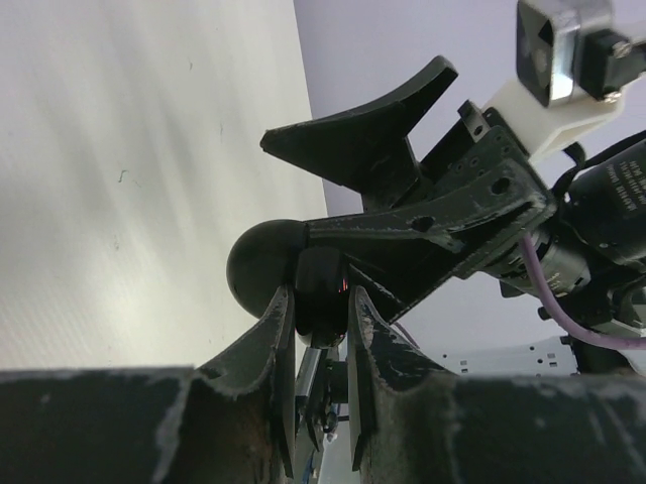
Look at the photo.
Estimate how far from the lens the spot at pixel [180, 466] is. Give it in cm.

3.0 cm

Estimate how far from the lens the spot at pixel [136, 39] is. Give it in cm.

23.2 cm

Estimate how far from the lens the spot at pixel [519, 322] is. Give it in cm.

81.0 cm

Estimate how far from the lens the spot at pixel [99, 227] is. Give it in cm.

19.3 cm

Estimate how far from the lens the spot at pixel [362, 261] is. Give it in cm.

17.8 cm

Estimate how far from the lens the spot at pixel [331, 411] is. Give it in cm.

58.5 cm

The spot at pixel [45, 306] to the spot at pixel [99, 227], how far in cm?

4.6 cm

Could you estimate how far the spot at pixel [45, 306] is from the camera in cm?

16.2 cm

